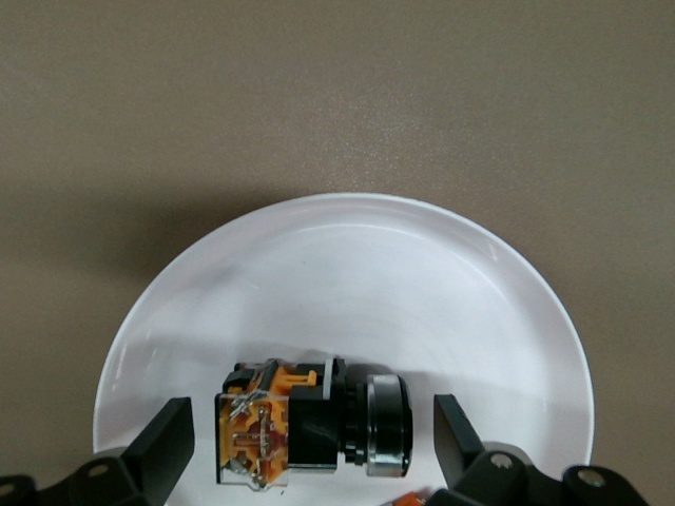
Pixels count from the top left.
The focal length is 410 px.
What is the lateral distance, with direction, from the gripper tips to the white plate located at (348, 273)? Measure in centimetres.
Should be 1.4 centimetres right.

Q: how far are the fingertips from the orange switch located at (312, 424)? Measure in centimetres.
approx 2.5 centimetres

